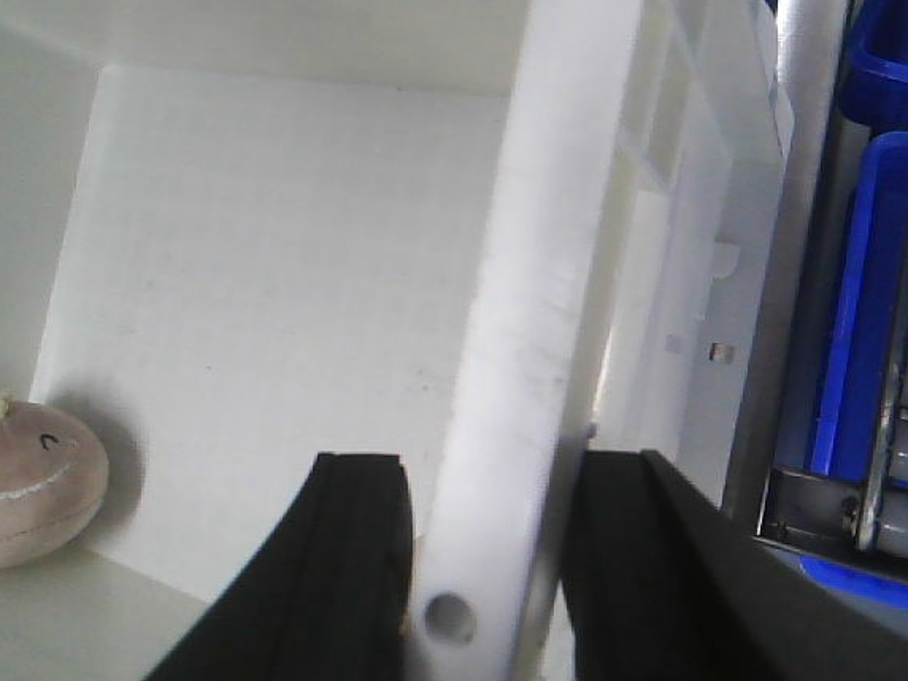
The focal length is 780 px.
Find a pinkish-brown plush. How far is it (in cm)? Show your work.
Position in the image: (34, 483)
Edges: (44, 405), (44, 556)
Size in the image = 556 - 405 = 151 px
True size ≈ 7.1 cm
Distance = focal length × true size / size in the image = 780 × 7.1 / 151 = 36.7 cm
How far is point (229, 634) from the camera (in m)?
0.074
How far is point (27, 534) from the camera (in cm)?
35.3
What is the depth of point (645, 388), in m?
0.205
